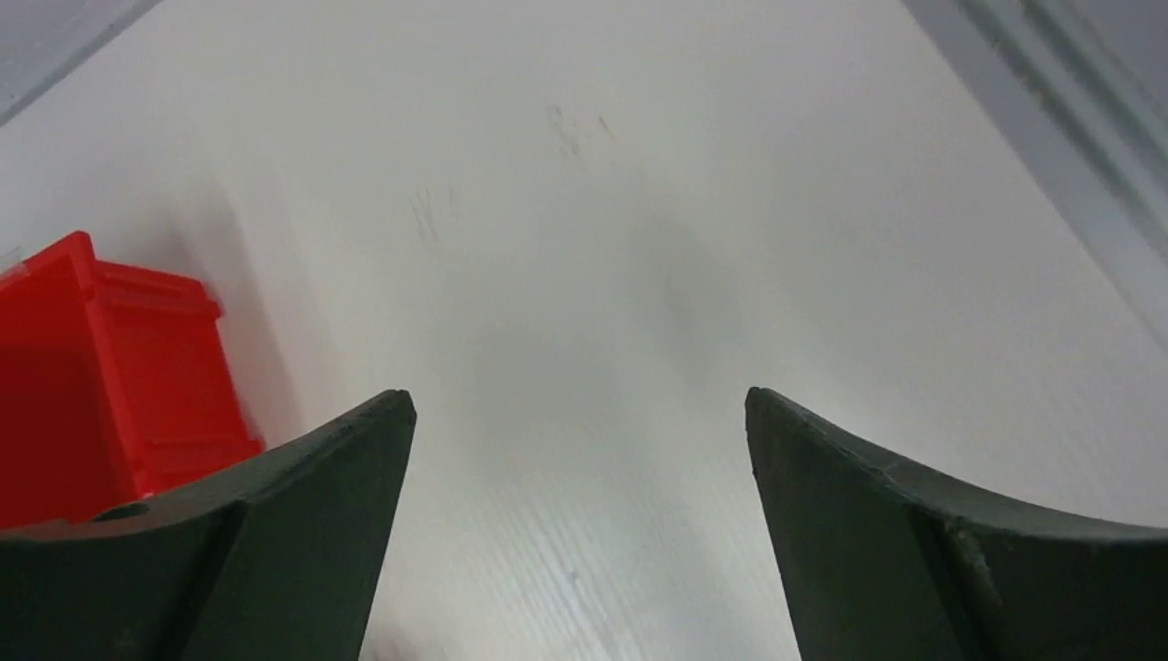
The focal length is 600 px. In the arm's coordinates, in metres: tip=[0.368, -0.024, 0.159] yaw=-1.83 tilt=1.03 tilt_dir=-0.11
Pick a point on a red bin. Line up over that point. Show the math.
Red bin: at (119, 405)
Where the gripper would land: (654, 402)
Error right in the picture ≈ -0.242 m
Error up in the picture ≈ -0.001 m
Picture right, in the arm's axes = (cos(yaw), sin(yaw)) = (cos(-1.83), sin(-1.83)) = (-0.256, -0.967)
Picture up, in the arm's axes = (-sin(yaw), cos(yaw)) = (0.967, -0.256)
Move = error right × picture right + error up × picture up = -0.242 × (-0.256, -0.967) + (-0.001) × (0.967, -0.256) = (0.061, 0.234) m
Goal = tip + move = (0.368, -0.024) + (0.061, 0.234) = (0.429, 0.210) m
Length of the move = √(0.061² + 0.234²) = 0.242 m
Lined up to begin with (within 0.02 m)? 0.242 ≥ 0.02, so no
